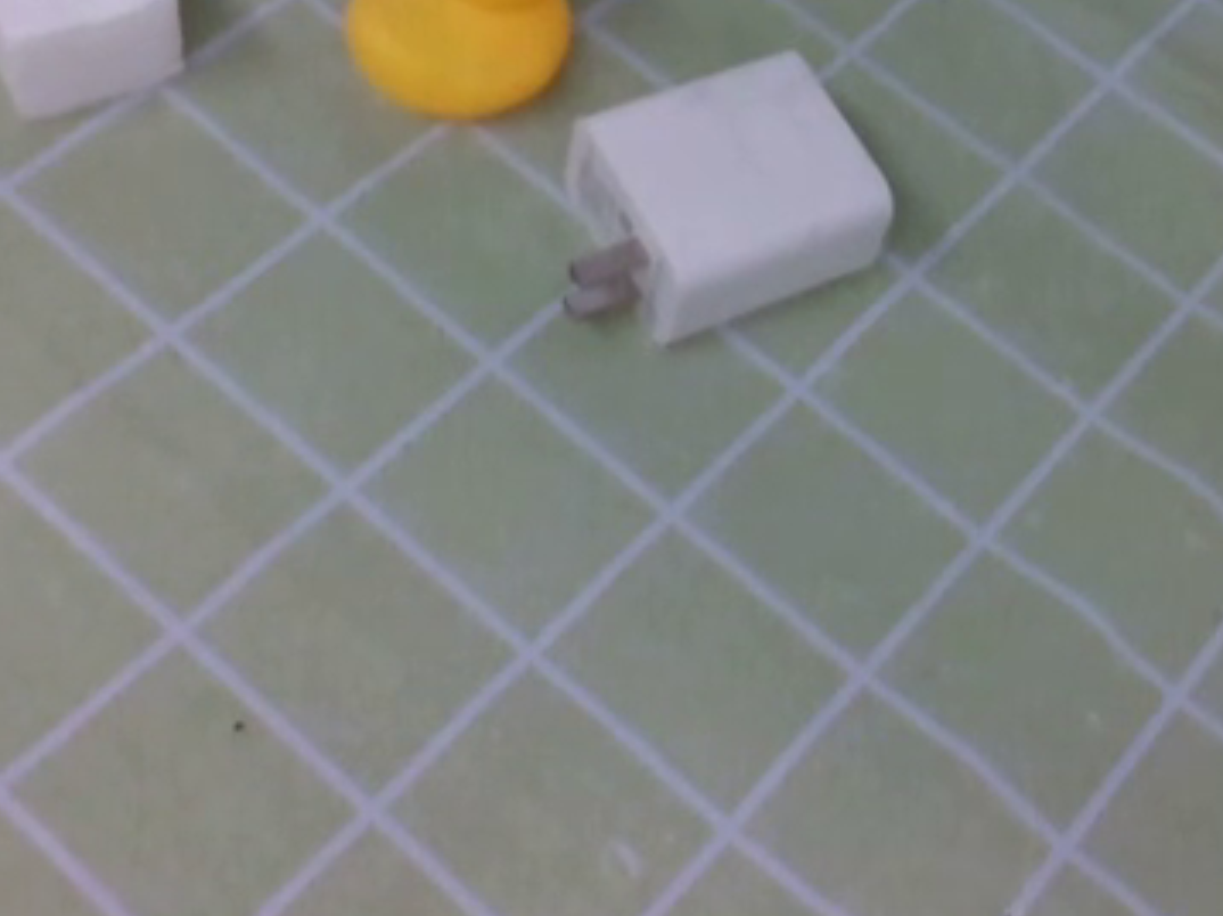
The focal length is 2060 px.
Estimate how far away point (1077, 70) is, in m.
0.49
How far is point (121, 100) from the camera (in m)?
0.44
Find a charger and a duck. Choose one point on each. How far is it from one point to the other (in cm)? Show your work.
Charger: pixel (729, 193), depth ~ 41.8 cm
Duck: pixel (456, 8), depth ~ 43.8 cm
Offset across the image ~ 7.0 cm
Depth offset = 43.8 - 41.8 = 2.0 cm
Distance = sqrt(offset across the image**2 + depth offset**2) = sqrt(7.0**2 + 2.0**2) = 7.3 cm
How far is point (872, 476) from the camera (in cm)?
42.0
